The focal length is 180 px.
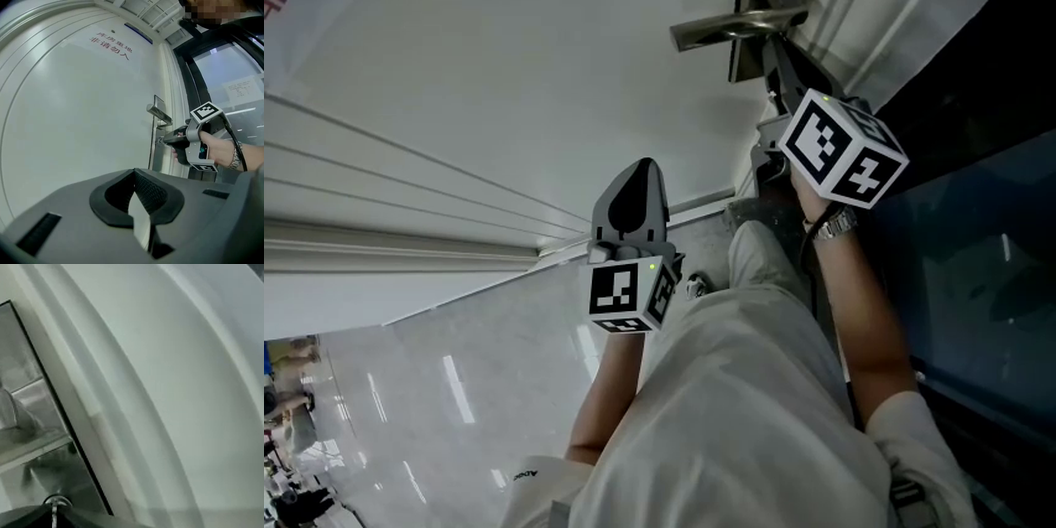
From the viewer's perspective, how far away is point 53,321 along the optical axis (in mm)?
120

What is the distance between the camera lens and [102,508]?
0.112m

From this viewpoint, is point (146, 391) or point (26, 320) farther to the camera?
point (26, 320)

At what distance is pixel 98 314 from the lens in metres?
0.123

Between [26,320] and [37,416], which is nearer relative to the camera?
[37,416]

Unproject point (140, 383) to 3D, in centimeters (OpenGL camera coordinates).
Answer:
(0.5, 0.8, -11.7)

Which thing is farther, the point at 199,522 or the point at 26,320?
the point at 26,320

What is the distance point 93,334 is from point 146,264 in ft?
0.238

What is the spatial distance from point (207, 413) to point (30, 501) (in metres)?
0.134

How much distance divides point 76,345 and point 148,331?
0.160 feet

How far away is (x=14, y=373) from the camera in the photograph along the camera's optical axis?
12.1 cm

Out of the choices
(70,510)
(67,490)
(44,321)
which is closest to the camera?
(70,510)

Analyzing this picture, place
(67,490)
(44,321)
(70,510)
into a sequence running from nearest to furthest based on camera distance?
(70,510) < (67,490) < (44,321)

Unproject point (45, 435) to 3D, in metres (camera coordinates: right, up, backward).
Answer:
(-0.058, -0.027, -0.111)

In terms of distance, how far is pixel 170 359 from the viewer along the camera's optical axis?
120 mm

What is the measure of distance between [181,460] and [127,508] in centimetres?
5.5

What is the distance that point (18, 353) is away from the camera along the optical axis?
127 millimetres

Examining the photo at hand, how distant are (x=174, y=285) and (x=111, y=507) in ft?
0.549

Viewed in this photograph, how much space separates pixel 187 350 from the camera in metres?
0.122

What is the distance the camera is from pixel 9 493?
96mm

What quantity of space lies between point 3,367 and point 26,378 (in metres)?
0.025

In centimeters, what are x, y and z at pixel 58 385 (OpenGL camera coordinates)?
(-5.7, 1.0, -13.4)

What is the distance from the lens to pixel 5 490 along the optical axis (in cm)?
9.5
